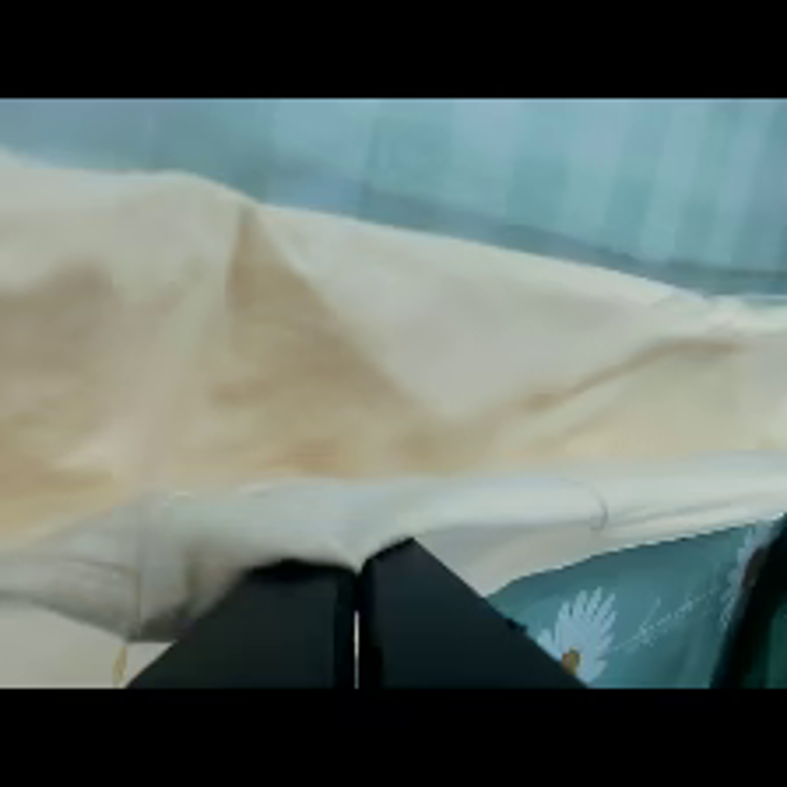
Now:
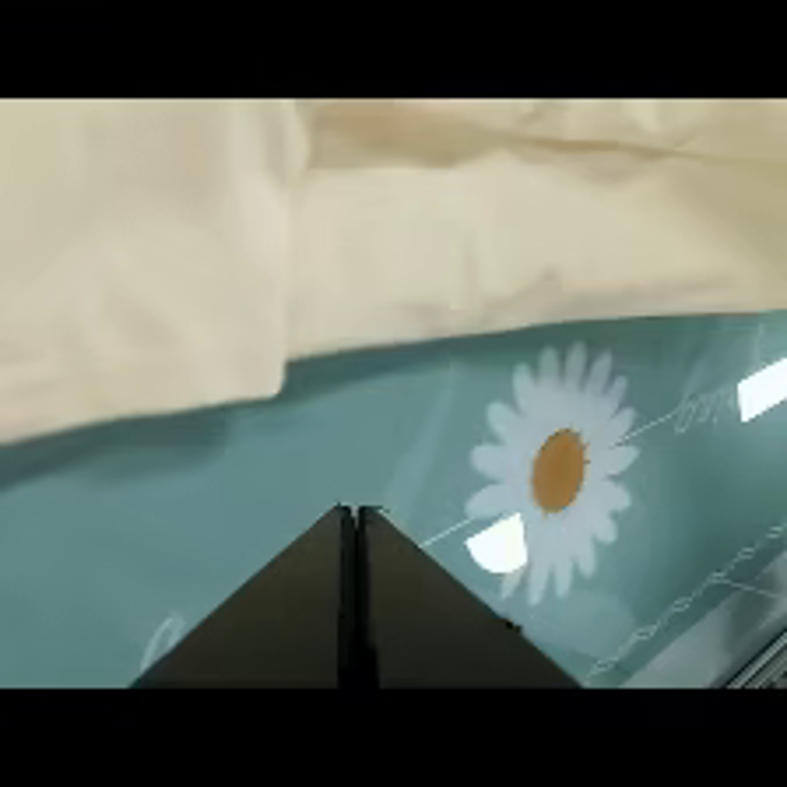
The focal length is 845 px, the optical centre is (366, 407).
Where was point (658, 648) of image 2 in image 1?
out of view
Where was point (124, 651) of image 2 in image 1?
out of view
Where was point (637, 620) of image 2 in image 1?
out of view
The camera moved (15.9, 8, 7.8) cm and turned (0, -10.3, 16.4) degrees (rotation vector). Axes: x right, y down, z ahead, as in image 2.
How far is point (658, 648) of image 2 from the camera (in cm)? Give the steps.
Same point in image 1: out of view, so can't triangulate
Depth by eye ≈ 46.2 cm
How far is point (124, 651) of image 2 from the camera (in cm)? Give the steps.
Same point in image 1: out of view, so can't triangulate
Depth by eye ≈ 27.1 cm
